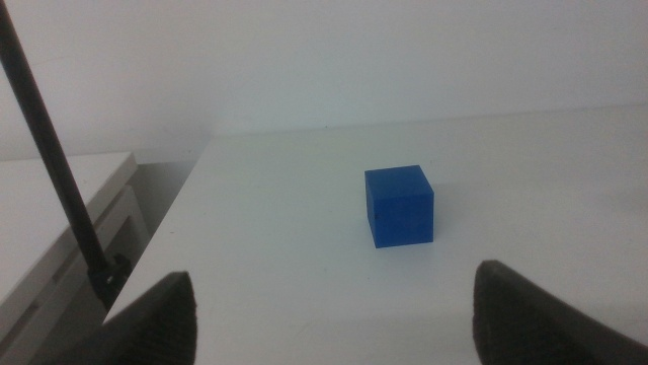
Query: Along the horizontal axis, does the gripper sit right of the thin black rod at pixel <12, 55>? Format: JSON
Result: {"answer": true}
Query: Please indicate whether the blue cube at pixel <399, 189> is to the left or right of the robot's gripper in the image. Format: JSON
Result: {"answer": "right"}
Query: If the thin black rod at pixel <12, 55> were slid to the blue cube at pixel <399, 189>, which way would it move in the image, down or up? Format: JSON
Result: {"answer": "down"}
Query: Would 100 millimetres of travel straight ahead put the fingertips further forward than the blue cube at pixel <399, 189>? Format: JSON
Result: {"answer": false}
